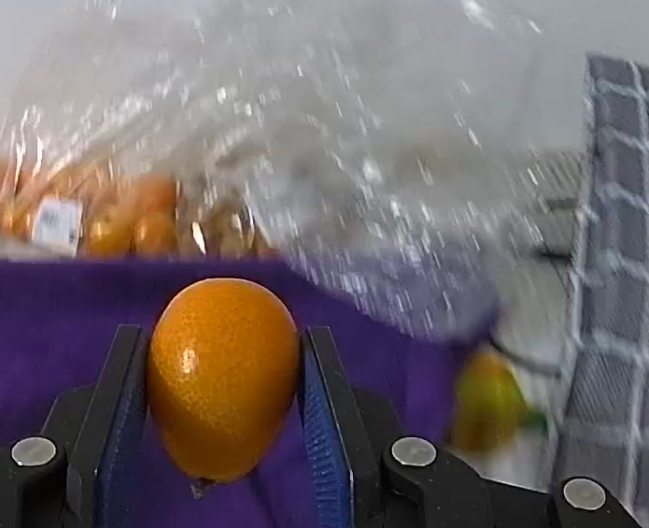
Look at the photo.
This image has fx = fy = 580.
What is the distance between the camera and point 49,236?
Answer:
~405mm
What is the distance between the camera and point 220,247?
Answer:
~367mm
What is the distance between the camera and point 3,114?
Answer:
~498mm
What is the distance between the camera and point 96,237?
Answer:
~385mm
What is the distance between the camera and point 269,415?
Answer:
~107mm
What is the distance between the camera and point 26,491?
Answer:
~67mm
